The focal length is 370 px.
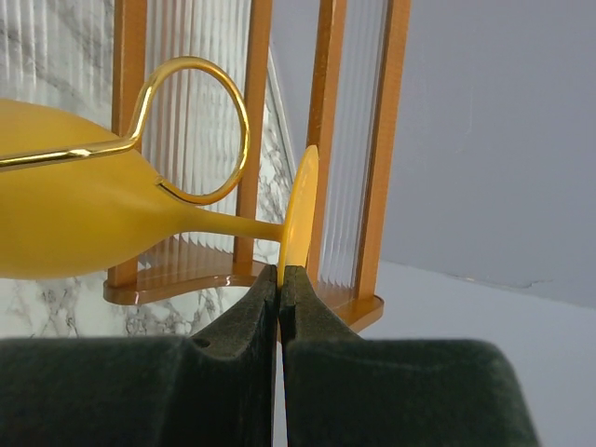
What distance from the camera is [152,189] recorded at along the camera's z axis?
0.152 m

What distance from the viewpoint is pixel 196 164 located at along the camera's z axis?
496 millimetres

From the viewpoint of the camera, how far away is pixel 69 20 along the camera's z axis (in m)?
0.346

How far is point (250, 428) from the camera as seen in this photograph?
0.065 meters

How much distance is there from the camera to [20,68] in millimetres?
323

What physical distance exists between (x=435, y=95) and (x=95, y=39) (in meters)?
0.407

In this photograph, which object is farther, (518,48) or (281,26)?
(281,26)

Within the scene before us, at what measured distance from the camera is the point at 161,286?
11.00 inches

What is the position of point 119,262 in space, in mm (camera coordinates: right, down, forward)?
(-78, 16, 158)

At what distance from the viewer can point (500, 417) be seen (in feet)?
0.098

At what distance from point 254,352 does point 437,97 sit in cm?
50.4

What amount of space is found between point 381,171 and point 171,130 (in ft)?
0.961

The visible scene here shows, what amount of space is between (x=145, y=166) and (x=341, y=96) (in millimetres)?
128

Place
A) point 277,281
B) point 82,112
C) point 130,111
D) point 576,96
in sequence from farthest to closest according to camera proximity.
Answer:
1. point 576,96
2. point 82,112
3. point 130,111
4. point 277,281

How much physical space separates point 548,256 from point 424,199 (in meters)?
0.190

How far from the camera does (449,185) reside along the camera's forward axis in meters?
0.544

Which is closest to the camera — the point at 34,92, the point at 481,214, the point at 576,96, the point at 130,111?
the point at 130,111

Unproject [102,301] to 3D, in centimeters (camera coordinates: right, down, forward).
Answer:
(-22.7, 8.8, 41.9)

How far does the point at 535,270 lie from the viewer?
0.537 metres

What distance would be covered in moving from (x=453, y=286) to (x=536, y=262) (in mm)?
130

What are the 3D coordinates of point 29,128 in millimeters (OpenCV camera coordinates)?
(-104, -37, 140)

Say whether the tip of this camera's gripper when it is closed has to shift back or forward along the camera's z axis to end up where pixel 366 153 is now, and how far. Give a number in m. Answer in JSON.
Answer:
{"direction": "forward", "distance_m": 0.124}

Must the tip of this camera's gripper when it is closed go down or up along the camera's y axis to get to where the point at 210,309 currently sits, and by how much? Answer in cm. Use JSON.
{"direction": "down", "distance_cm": 11.2}

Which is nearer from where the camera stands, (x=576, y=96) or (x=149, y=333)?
(x=576, y=96)

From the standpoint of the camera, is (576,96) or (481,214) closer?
(576,96)

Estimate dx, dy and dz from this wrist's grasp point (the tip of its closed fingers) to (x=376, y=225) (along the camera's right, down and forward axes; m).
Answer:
(0.067, -0.018, 0.137)

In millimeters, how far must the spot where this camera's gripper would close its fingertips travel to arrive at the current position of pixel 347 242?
134
